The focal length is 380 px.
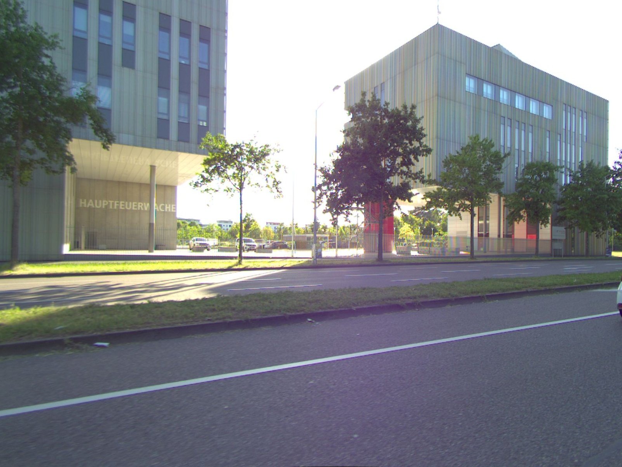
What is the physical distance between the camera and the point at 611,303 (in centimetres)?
616

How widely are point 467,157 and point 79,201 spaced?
37053 millimetres

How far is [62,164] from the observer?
19.8m

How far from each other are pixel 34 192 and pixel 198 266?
1156cm

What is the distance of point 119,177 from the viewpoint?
137 ft

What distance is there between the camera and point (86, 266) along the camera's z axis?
17.8 meters

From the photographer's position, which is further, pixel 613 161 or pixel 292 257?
pixel 613 161

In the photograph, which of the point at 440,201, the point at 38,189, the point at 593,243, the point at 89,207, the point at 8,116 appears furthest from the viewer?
the point at 593,243

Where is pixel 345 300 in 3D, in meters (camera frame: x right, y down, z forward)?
(0.67, 1.24, 7.36)

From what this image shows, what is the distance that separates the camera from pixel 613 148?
46.2m

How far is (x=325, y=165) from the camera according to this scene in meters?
26.1

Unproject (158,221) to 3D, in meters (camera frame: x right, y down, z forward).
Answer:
(-16.77, -1.25, 43.51)

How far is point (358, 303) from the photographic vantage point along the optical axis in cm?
721

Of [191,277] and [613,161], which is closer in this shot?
[191,277]

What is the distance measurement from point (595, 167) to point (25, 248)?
61.0m

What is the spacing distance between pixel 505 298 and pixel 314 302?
4.96 metres

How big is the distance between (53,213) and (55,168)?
5.24 meters

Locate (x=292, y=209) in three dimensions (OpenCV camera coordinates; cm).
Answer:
(-155, -191, 3235)

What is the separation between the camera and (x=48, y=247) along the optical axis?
23.7 m

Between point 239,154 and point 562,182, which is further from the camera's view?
point 562,182

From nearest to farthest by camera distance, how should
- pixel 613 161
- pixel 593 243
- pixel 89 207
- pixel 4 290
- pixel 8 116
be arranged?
pixel 4 290
pixel 8 116
pixel 89 207
pixel 613 161
pixel 593 243

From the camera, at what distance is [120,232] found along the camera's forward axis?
137 feet

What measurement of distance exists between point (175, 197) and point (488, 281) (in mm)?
40069
